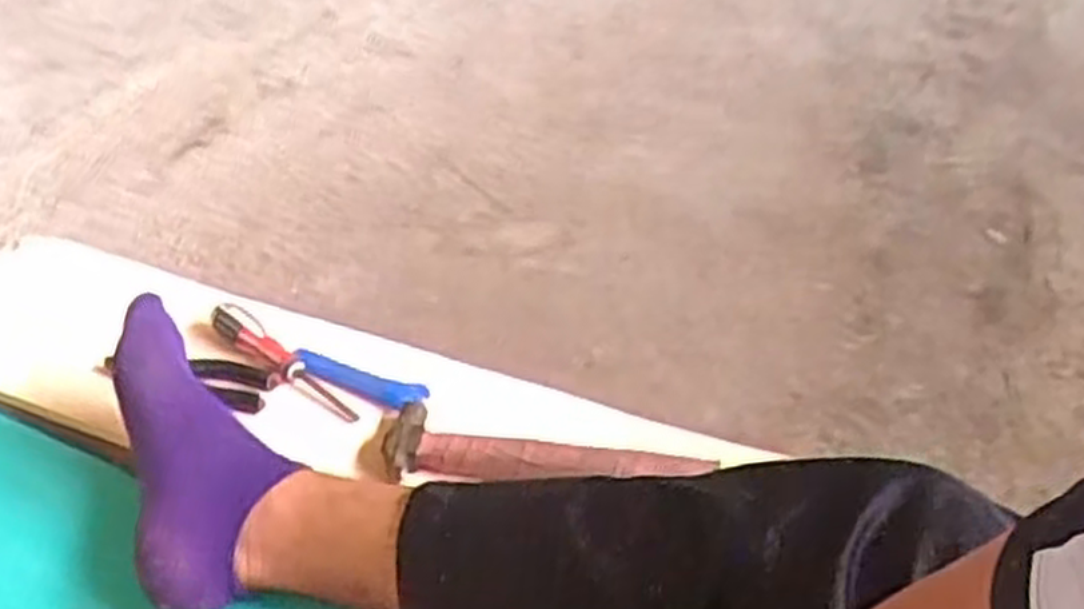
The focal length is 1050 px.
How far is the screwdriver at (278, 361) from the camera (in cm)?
91.3
